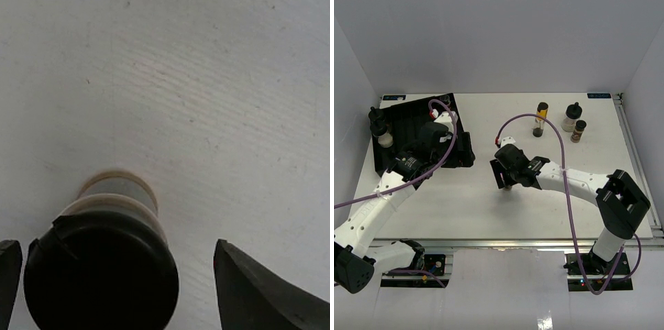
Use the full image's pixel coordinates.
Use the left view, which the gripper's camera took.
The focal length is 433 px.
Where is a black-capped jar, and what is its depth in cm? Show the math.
Pixel: (101, 287)
Endpoints: (24, 289), (168, 248)
Span in the image = √((168 − 24)² + (289 − 248)²) = 150 px
Actual span ≈ 3.8 cm
Depth = focal length × actual span / span in the image = 433 × 3.8 / 150 = 11.0 cm
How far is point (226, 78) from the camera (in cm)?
20.0
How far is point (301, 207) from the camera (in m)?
0.21
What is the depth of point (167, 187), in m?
0.21
